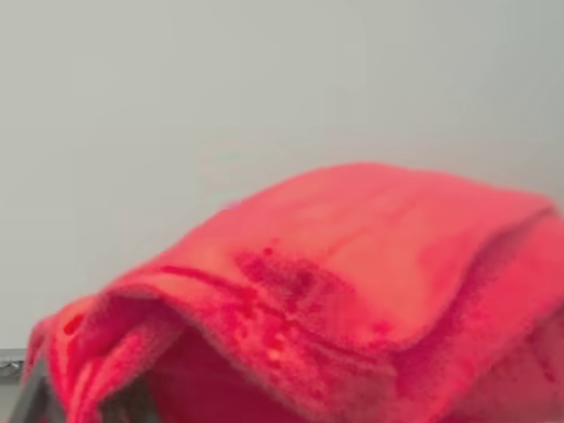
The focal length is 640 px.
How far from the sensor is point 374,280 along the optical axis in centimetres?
7.3

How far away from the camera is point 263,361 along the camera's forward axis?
2.73 inches

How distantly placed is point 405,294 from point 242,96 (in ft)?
1.999

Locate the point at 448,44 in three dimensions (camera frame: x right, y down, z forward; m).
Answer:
(0.139, -0.144, 0.668)

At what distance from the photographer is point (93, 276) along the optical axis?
740mm

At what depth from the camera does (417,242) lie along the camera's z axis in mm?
82

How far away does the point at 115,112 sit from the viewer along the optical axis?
657 mm

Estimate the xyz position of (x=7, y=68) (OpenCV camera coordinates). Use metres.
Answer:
(-0.270, -0.150, 0.624)

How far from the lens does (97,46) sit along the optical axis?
0.627 m

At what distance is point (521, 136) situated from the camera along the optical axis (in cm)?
71.6

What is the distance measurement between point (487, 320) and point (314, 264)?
22 mm

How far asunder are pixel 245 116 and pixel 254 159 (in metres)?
0.047

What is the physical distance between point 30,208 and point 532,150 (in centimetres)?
50.7

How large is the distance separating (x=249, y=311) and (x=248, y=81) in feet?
1.990

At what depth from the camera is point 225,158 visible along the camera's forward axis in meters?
0.693

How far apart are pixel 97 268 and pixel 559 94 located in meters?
0.481

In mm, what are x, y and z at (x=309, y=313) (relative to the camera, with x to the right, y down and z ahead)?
(3, 11, 71)

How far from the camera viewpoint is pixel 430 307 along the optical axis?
0.074 m
